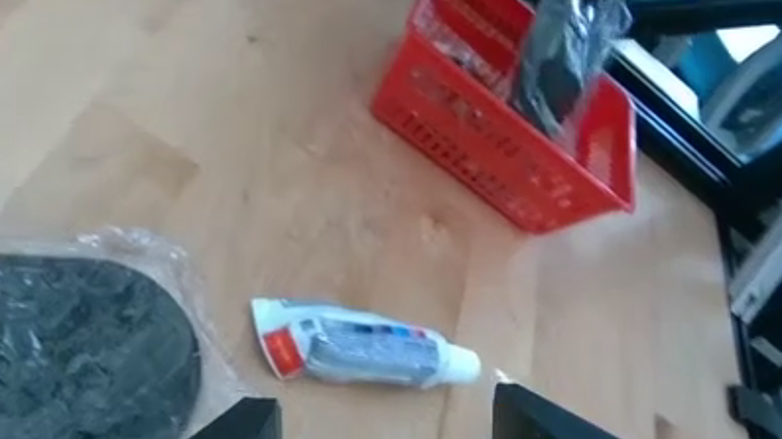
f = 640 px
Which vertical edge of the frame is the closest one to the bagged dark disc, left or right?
Left.
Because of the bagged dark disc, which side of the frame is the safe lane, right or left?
Right.
